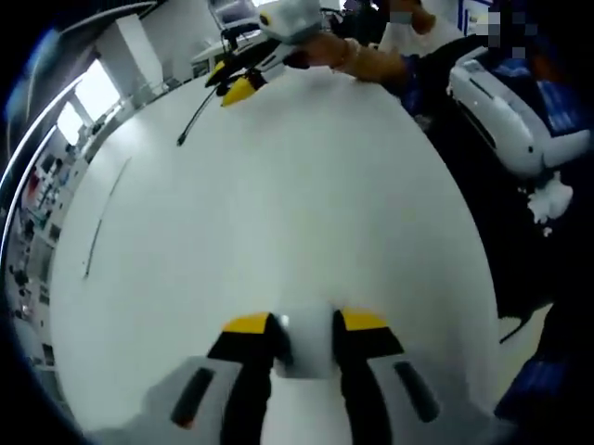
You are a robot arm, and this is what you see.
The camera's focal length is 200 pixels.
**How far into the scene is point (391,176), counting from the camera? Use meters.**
0.173 meters

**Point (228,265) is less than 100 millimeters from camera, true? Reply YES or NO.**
NO

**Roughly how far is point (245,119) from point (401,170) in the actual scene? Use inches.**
9.2 inches

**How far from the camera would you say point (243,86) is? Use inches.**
8.0 inches

